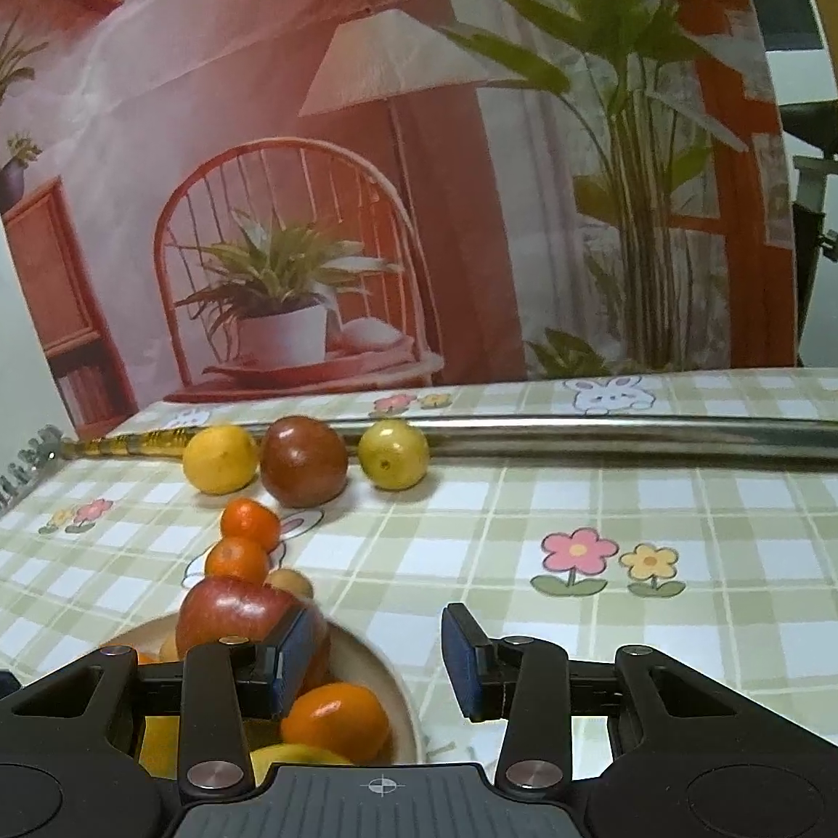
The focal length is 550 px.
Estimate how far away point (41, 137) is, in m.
0.650
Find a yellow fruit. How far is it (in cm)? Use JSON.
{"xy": [221, 457], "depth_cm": 39.4}
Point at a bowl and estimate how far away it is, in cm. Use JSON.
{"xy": [354, 661], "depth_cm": 21.6}
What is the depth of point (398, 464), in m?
0.352
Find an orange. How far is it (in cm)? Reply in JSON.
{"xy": [245, 520], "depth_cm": 32.2}
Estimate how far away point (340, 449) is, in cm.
36.2
